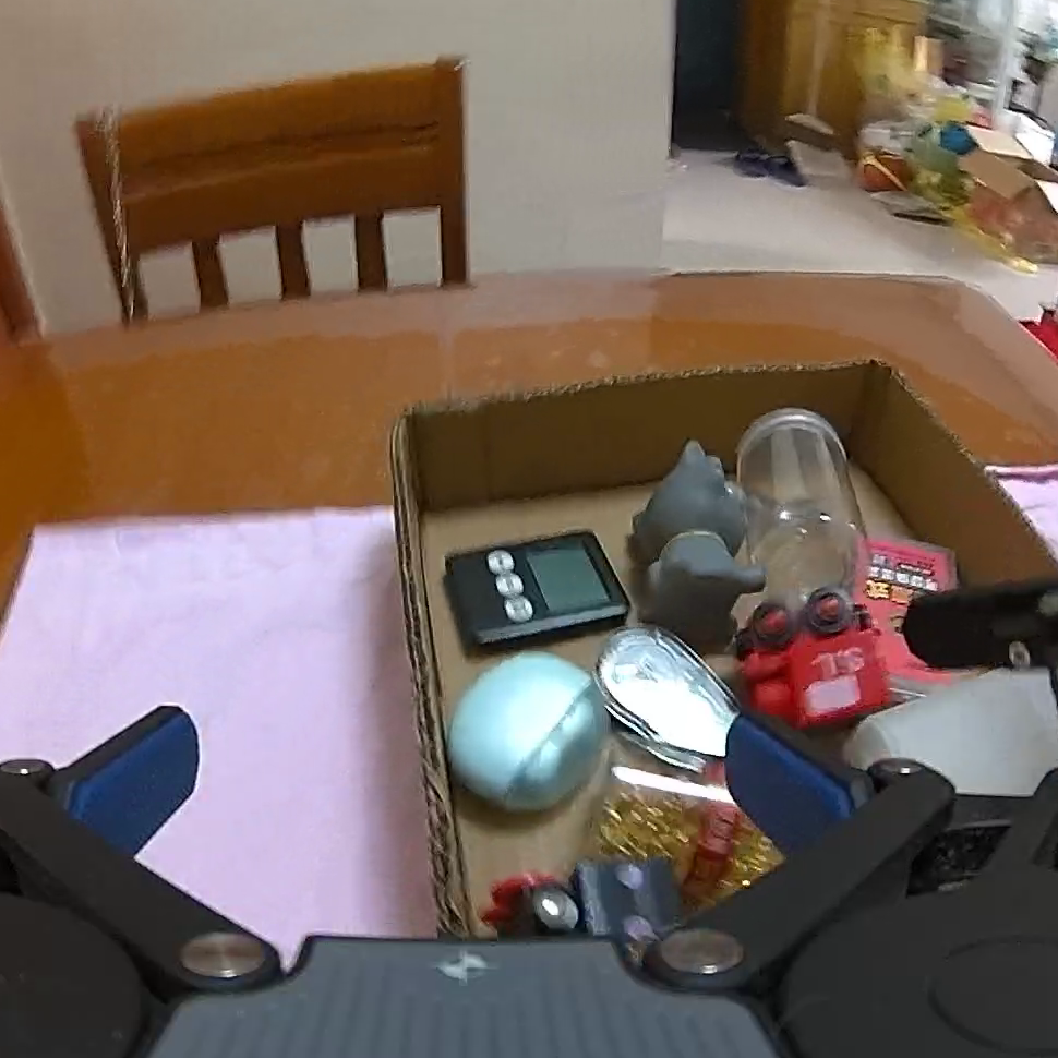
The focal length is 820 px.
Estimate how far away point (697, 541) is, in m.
0.307
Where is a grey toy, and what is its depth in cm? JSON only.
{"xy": [689, 542], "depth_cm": 30.8}
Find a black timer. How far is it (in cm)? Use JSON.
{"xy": [537, 599], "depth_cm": 33.4}
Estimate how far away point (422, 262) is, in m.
2.152
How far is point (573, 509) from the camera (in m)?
0.392
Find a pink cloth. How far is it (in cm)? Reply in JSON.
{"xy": [209, 651], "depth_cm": 34.7}
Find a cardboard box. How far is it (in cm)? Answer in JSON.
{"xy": [951, 455], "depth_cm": 32.4}
